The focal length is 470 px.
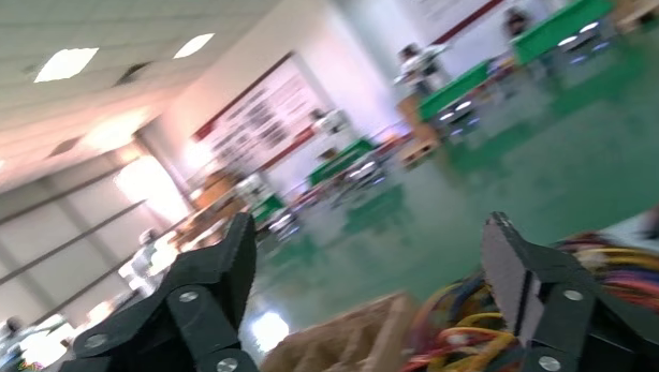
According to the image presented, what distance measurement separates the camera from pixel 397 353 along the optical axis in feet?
1.585

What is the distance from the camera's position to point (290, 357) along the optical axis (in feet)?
2.210

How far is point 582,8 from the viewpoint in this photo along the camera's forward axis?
6.480 m

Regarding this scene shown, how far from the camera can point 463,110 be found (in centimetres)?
802.7

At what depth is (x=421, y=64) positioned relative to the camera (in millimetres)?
8105

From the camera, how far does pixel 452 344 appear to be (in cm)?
34.0

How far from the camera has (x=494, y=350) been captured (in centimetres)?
30.5

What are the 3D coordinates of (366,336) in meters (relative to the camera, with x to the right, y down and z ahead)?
(0.048, 0.195, 0.595)

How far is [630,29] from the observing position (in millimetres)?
6138

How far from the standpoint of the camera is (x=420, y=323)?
0.471m
